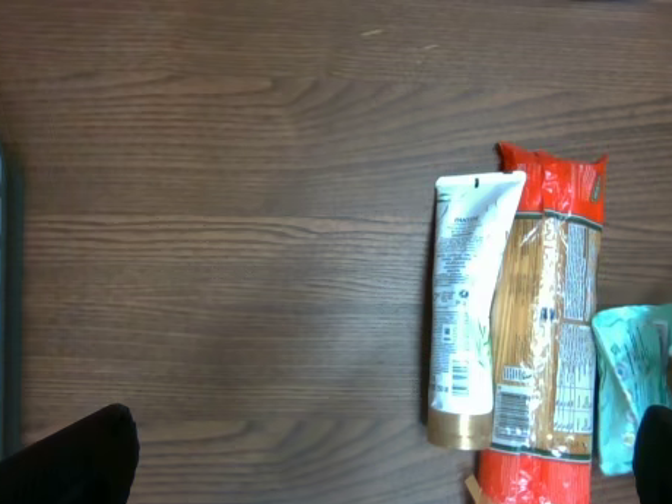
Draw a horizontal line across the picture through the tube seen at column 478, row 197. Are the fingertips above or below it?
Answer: Below.
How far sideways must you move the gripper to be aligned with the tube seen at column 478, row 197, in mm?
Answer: Right 78 millimeters.
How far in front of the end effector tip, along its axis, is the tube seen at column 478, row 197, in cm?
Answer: About 29 centimeters.
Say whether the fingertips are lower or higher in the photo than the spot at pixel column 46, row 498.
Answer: Higher.
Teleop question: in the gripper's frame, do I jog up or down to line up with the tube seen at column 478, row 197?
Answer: Down.
